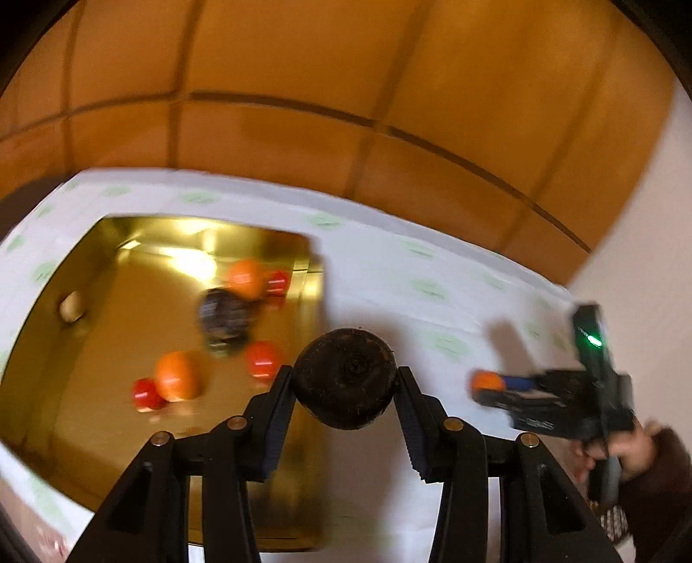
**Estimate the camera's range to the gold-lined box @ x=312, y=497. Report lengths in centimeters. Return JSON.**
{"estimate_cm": 16.0}

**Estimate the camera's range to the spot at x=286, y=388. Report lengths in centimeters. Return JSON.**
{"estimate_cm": 10.2}

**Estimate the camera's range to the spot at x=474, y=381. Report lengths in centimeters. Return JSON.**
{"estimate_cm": 27.8}

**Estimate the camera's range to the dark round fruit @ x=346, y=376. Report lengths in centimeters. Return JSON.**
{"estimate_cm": 10.4}

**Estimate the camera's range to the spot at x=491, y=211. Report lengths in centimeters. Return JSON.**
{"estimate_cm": 49.9}

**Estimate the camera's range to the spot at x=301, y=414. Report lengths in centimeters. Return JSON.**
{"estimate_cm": 20.2}

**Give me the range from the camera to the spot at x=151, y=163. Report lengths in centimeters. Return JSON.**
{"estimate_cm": 39.3}

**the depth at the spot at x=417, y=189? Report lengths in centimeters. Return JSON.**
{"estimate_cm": 47.6}

